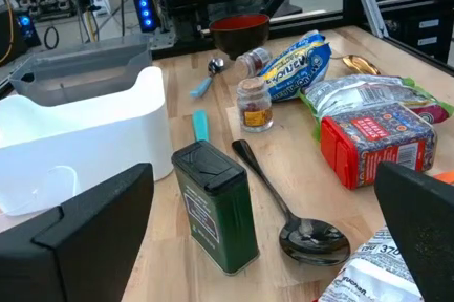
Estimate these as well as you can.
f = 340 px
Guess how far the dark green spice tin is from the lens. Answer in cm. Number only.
22.0
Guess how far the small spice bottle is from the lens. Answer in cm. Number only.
40.1
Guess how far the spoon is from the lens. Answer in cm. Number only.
26.0
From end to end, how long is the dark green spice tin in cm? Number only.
10.0
